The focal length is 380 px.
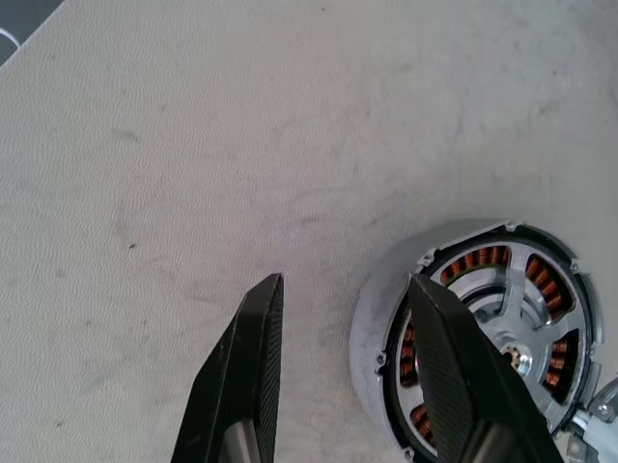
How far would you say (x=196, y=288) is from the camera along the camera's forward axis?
11.9 centimetres

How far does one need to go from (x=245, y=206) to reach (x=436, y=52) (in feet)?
0.31

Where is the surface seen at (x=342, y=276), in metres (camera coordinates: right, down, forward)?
(0.013, 0.016, 0.134)

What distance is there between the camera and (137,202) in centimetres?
11.3

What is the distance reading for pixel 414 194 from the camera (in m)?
0.14

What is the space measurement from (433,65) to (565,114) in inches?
2.74

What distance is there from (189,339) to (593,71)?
20.4 centimetres

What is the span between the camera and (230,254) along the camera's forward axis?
122mm

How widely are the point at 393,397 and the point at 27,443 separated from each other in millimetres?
105

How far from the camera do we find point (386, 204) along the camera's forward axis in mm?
139

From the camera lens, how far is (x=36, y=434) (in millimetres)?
105

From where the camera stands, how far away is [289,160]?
127 mm

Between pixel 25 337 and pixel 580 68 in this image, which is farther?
pixel 580 68

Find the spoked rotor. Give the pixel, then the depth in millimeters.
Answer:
[512,333], 121 millimeters

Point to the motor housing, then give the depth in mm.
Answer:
(372,333), 120 mm

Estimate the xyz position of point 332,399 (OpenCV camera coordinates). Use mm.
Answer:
(10, 59, 132)

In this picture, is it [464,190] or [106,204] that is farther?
[464,190]

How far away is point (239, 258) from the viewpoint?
123 millimetres
